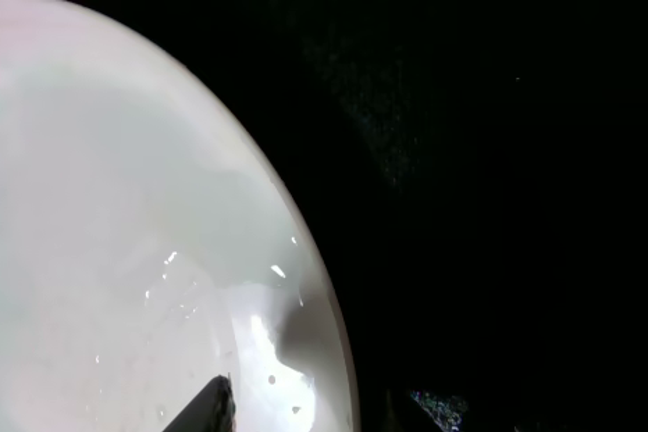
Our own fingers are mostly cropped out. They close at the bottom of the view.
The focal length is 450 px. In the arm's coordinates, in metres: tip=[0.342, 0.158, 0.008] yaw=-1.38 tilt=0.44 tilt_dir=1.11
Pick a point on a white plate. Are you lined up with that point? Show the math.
White plate: at (64, 250)
Where the gripper would land: (305, 398)
Error right in the image ≈ -0.072 m
Error up in the image ≈ 0.028 m
Image right, in the arm's axes = (cos(yaw), sin(yaw)) = (cos(-1.38), sin(-1.38)) = (0.190, -0.982)
Image up, in the arm's axes = (-sin(yaw), cos(yaw)) = (0.982, 0.190)
Move = error right × image right + error up × image up = -0.072 × (0.190, -0.982) + 0.028 × (0.982, 0.190) = (0.014, 0.076) m
Goal = tip + move = (0.342, 0.158) + (0.014, 0.076) = (0.356, 0.234) m
Distance to move = √(0.014² + 0.076²) = 0.077 m
Lined up (within 0.02 m)? 0.077 ≥ 0.02, so no
